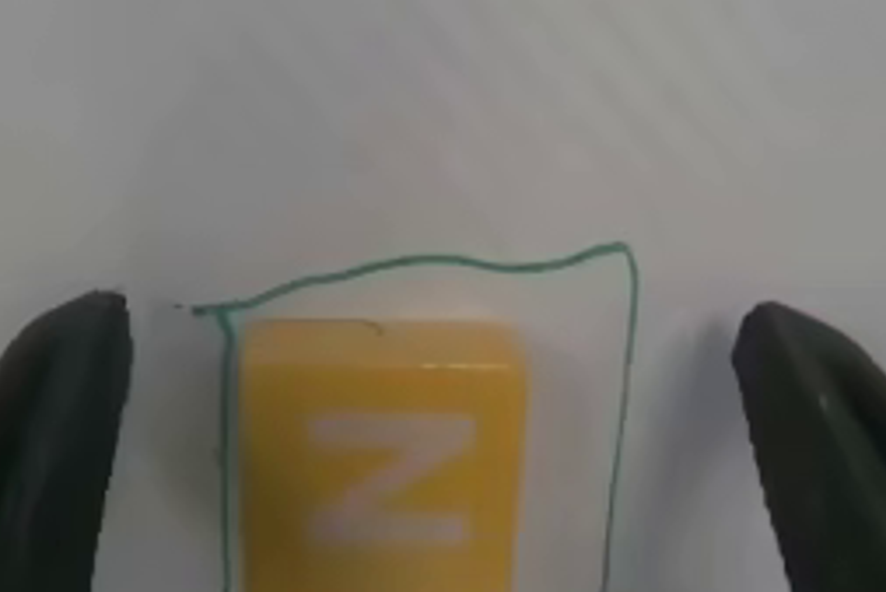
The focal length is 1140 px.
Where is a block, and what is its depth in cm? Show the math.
Pixel: (386, 401)
Edges: (239, 467), (520, 467)
Apparent size = 520 - 239 = 281 px
Physical size ~ 3.4 cm
Distance = focal length * physical size / apparent size = 1140 * 3.4 / 281 = 13.8 cm
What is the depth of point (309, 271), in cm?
13.0
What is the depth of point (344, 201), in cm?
12.8
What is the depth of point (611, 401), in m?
0.138
